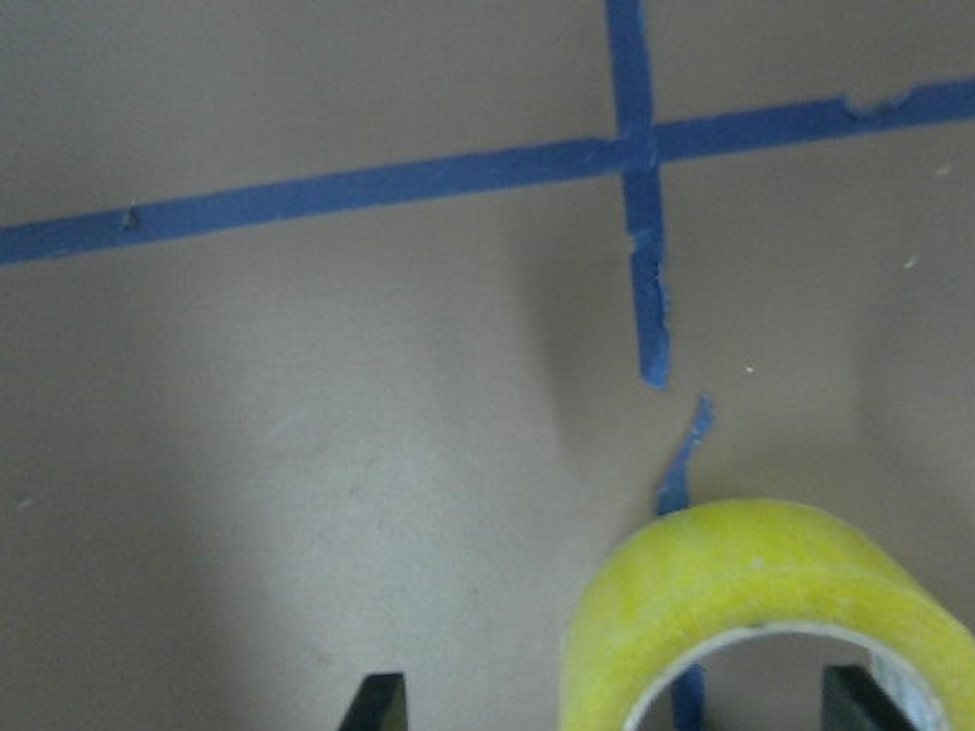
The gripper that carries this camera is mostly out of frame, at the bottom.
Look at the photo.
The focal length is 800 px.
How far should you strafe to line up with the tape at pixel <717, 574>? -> Maybe 27mm to the right.
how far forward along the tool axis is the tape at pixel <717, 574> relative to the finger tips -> Something like 30mm.
